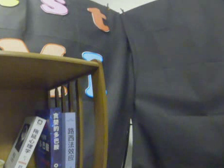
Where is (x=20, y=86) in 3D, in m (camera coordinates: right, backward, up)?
(-0.322, -0.501, -0.002)

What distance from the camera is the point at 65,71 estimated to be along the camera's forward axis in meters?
0.412

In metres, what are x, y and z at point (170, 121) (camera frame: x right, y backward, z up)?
(0.411, -1.001, -0.250)

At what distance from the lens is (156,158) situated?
39.70 inches

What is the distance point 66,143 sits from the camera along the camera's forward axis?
39.8 centimetres

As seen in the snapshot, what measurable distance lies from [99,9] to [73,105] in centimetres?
117.3

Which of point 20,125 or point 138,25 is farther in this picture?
point 138,25

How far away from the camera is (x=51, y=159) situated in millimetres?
380

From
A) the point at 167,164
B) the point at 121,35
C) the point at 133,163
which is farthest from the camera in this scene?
the point at 121,35

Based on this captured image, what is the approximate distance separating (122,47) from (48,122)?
100.3cm

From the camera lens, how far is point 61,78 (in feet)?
1.586

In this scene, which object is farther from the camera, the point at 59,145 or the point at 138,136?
the point at 138,136

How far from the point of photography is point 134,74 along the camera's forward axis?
128.2 centimetres

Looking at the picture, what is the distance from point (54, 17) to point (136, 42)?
751 mm

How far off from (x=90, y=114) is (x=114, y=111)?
182 millimetres

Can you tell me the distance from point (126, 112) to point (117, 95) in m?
0.167

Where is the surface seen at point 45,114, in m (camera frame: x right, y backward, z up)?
(-0.198, -0.439, -0.103)

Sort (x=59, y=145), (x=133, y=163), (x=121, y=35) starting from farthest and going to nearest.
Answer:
(x=121, y=35), (x=133, y=163), (x=59, y=145)

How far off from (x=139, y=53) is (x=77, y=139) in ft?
3.541

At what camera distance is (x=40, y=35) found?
74.7cm

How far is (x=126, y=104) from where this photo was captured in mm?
1115

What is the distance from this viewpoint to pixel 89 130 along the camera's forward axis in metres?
0.809
